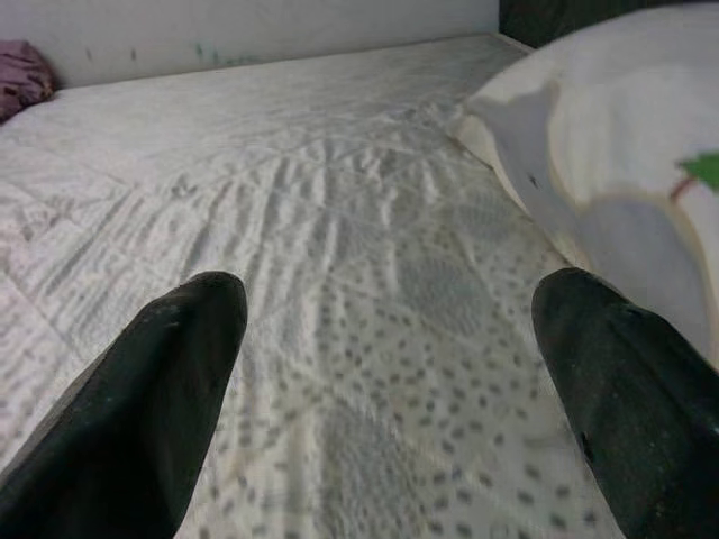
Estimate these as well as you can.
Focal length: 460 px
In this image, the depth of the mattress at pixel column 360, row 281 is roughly four hundred seventeen millimetres.
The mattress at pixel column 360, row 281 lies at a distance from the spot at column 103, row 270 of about two hundred seventy-six millimetres.
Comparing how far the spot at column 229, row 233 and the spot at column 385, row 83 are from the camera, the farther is the spot at column 385, row 83.
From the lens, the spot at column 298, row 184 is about six hundred millimetres away.
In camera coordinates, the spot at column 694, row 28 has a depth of three hundred fifty-six millimetres.
